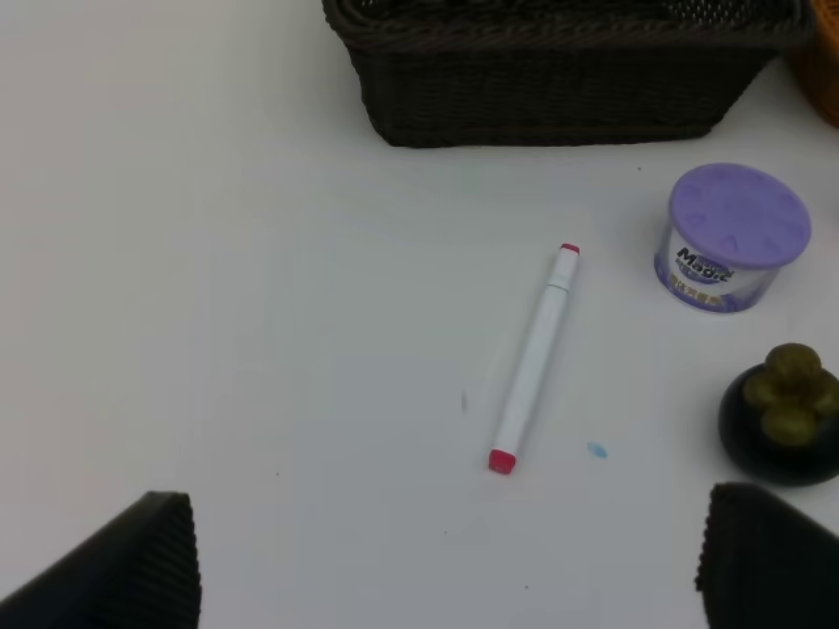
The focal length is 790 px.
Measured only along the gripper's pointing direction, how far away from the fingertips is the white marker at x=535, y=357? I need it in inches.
About 15.4 in
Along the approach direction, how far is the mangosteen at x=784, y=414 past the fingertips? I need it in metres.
About 0.309 m
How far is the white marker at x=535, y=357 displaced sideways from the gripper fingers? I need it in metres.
0.074 m right
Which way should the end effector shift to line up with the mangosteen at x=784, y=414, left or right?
Right
